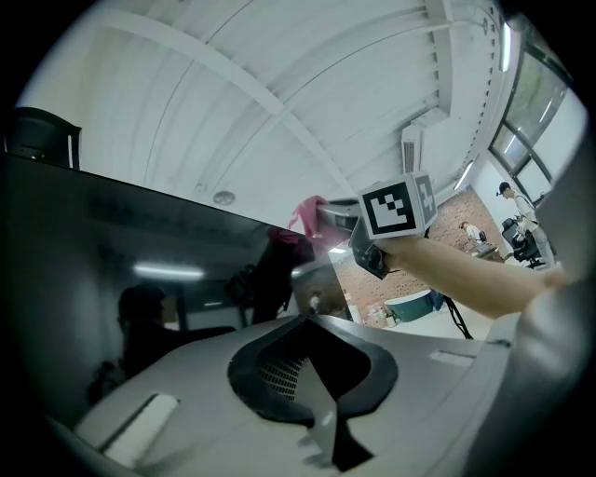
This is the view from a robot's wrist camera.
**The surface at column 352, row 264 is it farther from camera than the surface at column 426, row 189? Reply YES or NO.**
YES

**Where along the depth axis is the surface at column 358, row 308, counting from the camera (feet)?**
12.3

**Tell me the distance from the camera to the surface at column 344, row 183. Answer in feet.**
6.0

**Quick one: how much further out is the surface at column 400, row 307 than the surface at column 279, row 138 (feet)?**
5.6

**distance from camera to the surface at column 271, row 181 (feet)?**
5.0

